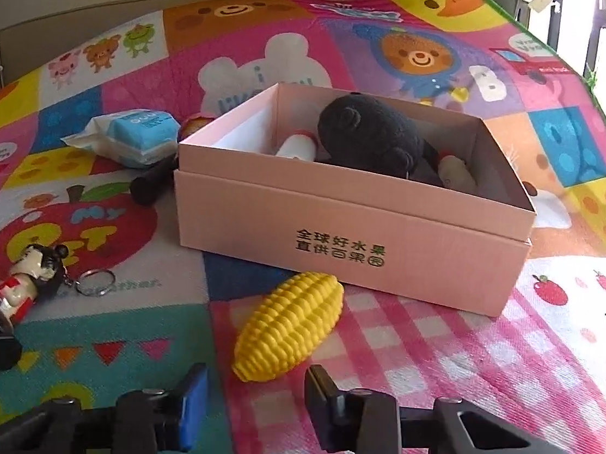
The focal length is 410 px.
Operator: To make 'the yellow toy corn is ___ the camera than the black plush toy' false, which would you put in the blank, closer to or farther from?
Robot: Farther from.
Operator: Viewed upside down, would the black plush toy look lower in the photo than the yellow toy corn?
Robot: Yes.
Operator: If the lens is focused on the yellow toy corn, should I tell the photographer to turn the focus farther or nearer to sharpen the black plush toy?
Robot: Farther.
